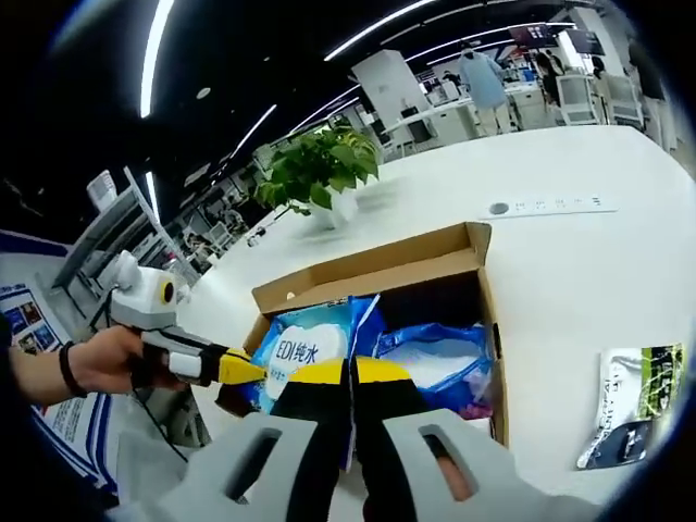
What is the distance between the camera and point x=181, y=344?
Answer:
0.17 m.
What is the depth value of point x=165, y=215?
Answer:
4.53 m.
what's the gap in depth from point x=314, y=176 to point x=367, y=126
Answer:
4.34 m.
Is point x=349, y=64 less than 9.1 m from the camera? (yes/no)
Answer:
Yes.
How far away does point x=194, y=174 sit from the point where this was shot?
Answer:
4.62 m.
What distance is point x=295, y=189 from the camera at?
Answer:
0.57 m.
